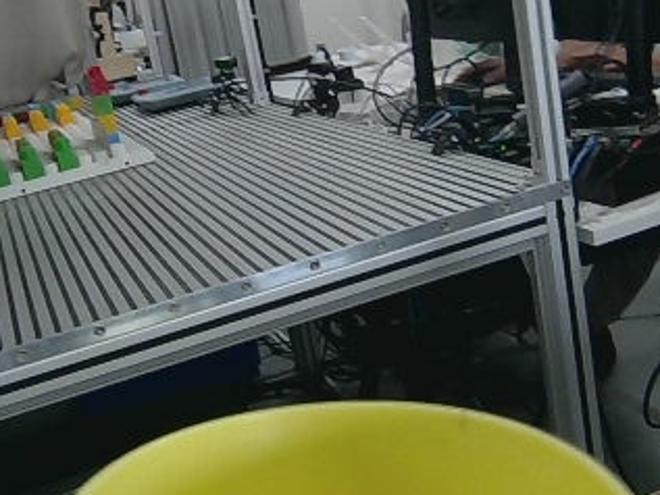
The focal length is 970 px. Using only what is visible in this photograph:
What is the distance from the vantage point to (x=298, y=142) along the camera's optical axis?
1.678 meters

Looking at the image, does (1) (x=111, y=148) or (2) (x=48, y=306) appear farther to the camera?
(1) (x=111, y=148)

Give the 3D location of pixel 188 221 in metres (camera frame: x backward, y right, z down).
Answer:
(-1.305, -0.192, -0.035)

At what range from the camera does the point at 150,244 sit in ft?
4.025

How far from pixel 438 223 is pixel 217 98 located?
1.195 metres

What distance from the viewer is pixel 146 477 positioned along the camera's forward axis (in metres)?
0.137

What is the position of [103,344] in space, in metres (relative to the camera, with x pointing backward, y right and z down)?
(-0.977, -0.230, 0.098)

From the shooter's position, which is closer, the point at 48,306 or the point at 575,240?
the point at 48,306

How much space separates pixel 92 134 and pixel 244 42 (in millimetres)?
489

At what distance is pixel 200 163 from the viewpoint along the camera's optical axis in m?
1.664

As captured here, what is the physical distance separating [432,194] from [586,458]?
42.60 inches

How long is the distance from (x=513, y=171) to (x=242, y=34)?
3.511ft

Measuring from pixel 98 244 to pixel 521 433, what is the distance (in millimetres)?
1186

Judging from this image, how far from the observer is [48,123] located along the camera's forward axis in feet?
7.177

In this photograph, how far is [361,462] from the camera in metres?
0.152

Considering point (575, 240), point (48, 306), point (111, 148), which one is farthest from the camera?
point (111, 148)

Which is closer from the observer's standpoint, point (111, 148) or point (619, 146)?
point (619, 146)

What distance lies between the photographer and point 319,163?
4.881ft

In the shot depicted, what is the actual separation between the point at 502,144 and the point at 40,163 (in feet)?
2.709

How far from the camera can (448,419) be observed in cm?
14.8

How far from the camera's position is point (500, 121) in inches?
57.66

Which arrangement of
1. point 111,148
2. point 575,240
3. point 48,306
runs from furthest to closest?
point 111,148, point 575,240, point 48,306

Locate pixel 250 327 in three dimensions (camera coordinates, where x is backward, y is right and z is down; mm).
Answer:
(-1036, -85, 85)
